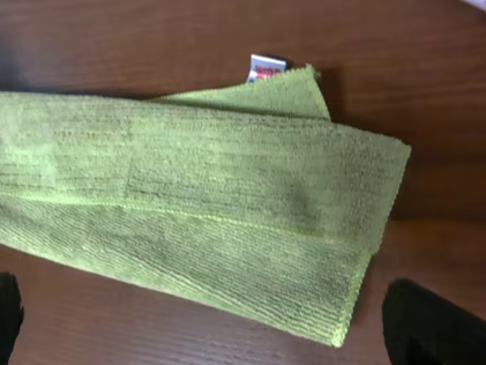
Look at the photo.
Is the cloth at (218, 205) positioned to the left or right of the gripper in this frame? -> Right
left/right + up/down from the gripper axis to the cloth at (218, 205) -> Right 1.0 centimeters, down 3.2 centimeters
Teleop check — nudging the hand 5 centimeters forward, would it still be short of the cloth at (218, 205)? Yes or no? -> Yes
